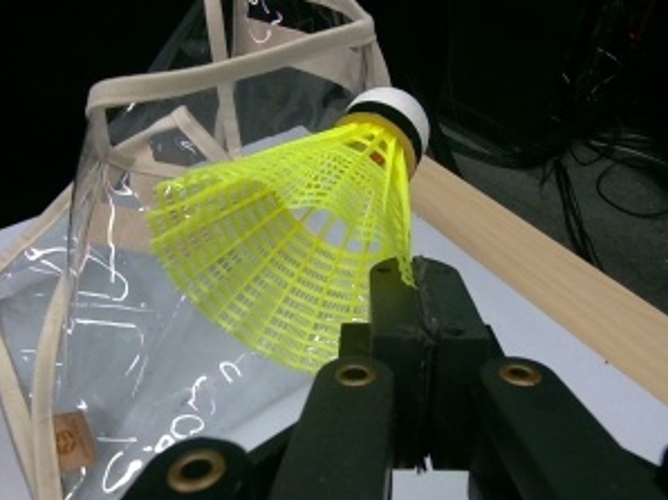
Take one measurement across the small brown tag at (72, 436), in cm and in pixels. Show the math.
Actual size ≈ 3.1 cm
Endpoints: (69, 412), (78, 468)
Apparent size = √((78 − 69)² + (468 − 412)²) = 57 px
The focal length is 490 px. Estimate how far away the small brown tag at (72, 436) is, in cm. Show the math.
Depth = focal length × actual size ÷ apparent size = 490 × 3.1 ÷ 57 = 26.6 cm
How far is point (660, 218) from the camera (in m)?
1.456
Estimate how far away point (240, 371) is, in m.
0.329
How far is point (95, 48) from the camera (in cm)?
98.8
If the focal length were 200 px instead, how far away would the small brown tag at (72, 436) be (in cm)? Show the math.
Depth = focal length × actual size ÷ apparent size = 200 × 3.1 ÷ 57 = 10.9 cm
